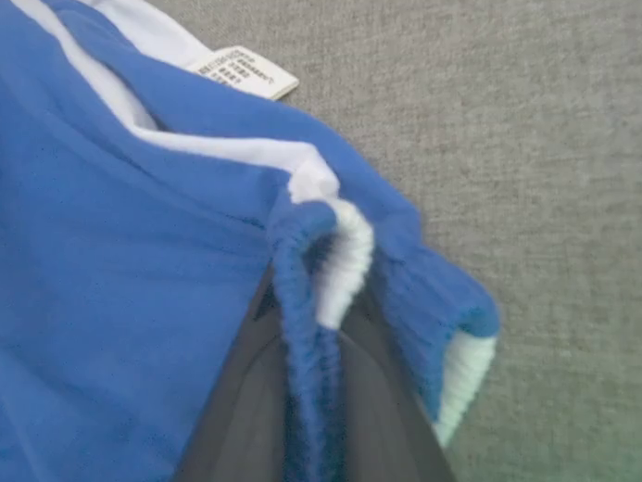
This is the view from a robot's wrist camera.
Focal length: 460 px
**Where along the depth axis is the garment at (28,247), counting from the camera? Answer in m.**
0.123

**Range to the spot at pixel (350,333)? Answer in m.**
0.076

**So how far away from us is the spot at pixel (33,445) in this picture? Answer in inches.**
4.0

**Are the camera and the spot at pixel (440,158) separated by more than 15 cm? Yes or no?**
No.

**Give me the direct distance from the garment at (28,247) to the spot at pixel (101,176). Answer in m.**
0.029

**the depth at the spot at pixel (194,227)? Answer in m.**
0.108

